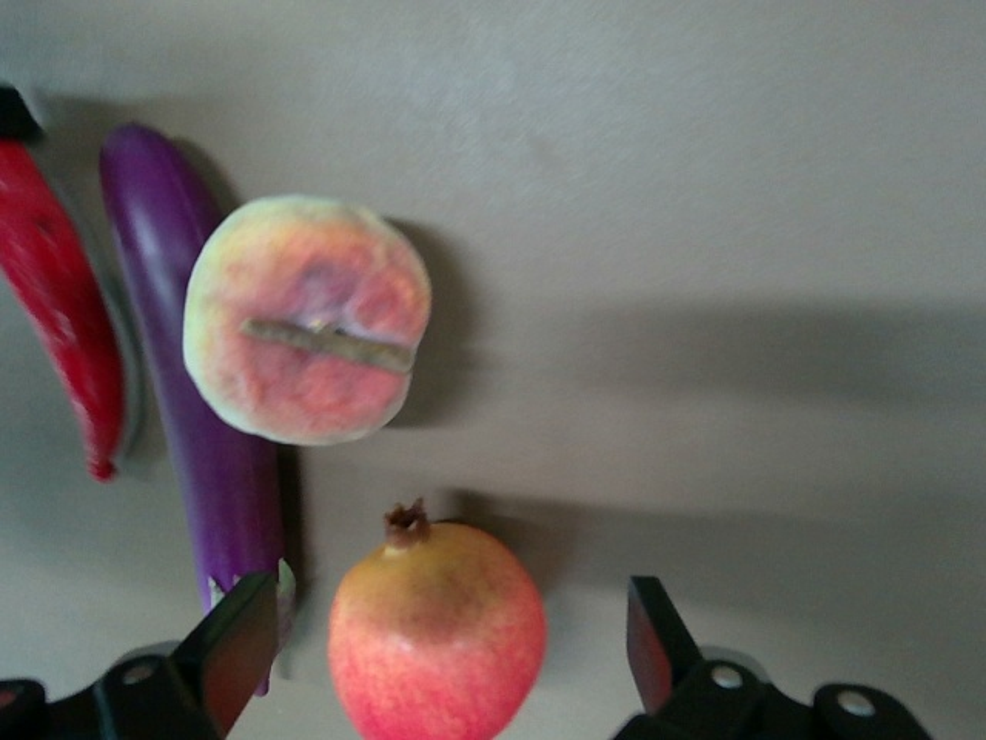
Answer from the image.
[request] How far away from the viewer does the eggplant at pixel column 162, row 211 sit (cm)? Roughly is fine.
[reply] Approx. 21 cm.
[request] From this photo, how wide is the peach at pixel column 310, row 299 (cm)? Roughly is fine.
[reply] Approx. 7 cm.
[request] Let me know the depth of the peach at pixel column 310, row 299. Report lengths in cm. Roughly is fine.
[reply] Approx. 17 cm.
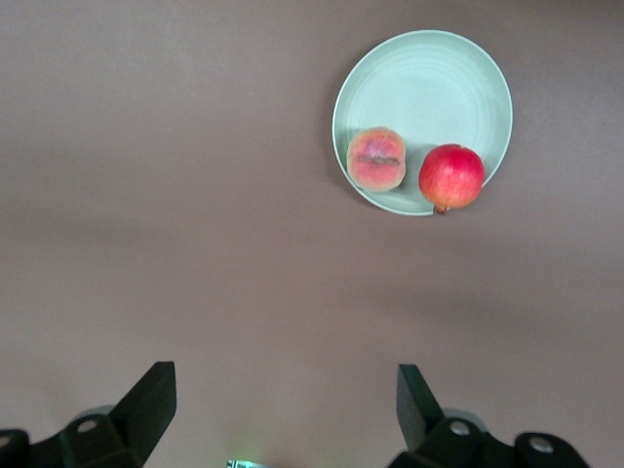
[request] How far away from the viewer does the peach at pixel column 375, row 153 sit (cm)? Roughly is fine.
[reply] Approx. 45 cm.
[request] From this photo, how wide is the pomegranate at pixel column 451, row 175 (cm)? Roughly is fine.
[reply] Approx. 8 cm.
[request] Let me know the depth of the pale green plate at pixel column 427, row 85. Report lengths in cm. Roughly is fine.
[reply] Approx. 48 cm.
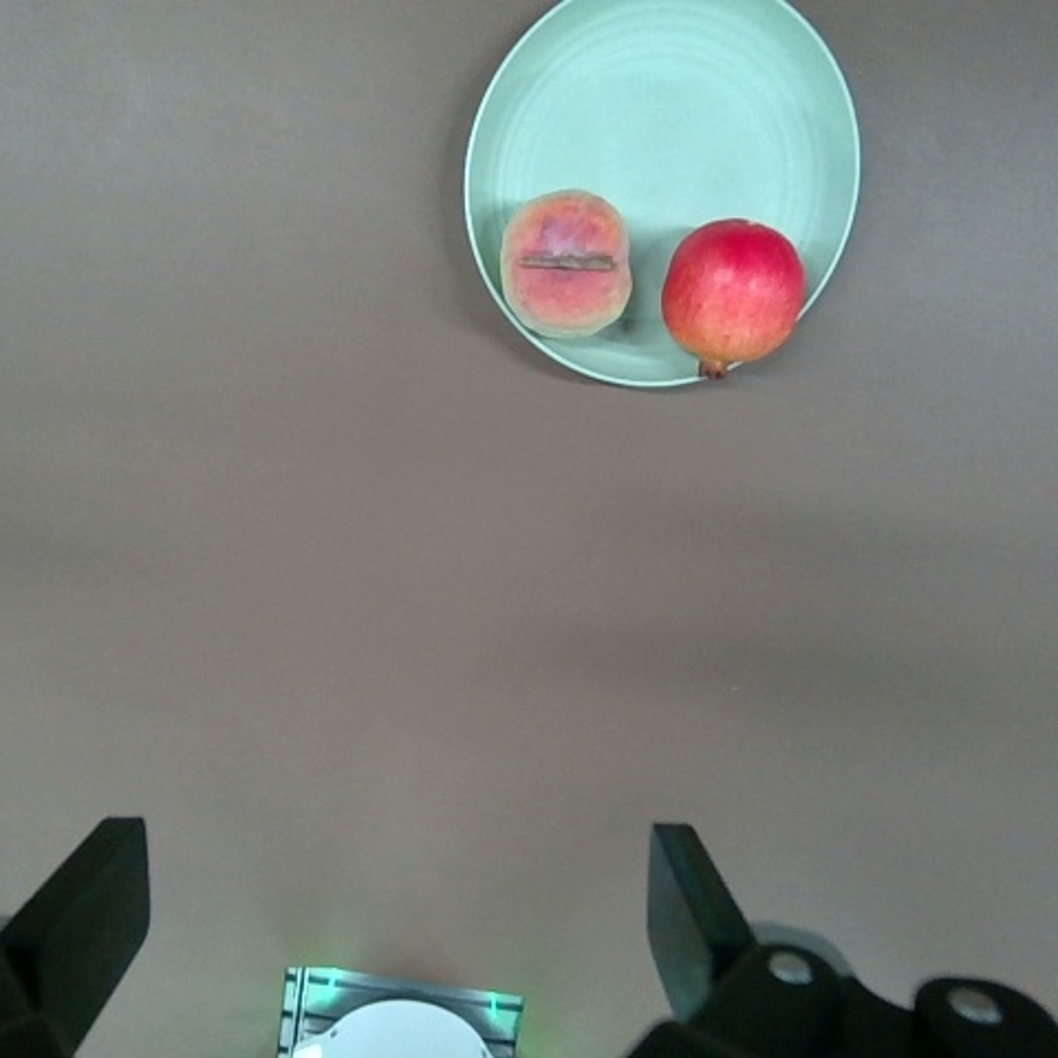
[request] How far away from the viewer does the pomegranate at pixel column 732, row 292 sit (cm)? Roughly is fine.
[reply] Approx. 46 cm.
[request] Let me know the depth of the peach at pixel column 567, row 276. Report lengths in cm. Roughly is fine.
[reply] Approx. 47 cm.
